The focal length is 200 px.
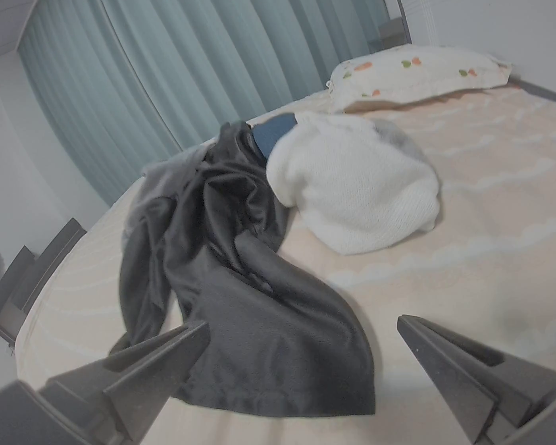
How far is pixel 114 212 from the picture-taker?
93.6 cm

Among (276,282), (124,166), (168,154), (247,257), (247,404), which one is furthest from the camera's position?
(124,166)

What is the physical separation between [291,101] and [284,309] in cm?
138.4

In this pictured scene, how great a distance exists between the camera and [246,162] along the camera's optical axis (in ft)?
0.923

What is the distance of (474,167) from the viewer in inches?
6.42

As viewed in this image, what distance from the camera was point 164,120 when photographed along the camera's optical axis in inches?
56.60

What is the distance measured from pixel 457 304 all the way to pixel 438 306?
1.3 centimetres

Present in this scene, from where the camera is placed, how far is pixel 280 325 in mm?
132

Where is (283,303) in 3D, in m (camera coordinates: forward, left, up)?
(0.151, -0.003, -0.061)

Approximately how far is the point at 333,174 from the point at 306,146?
0.035 m

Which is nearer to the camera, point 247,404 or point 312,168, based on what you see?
point 247,404

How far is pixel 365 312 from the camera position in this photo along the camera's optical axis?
12.6cm

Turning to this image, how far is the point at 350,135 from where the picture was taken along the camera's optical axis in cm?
16.5

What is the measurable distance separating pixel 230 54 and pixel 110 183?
6.599ft

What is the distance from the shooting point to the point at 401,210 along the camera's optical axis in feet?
0.473

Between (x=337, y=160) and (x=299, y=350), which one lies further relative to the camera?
(x=337, y=160)

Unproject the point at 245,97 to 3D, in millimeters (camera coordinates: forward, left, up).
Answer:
(1251, 232, 835)

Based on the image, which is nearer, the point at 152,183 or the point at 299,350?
the point at 299,350

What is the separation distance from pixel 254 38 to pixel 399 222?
4.647ft

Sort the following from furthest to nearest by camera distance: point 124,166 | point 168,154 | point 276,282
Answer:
1. point 124,166
2. point 168,154
3. point 276,282

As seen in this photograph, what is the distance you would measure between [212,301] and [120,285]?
0.525ft

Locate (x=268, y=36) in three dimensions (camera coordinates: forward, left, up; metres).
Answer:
(0.966, 0.083, 1.107)

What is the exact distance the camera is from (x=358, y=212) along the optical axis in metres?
0.155
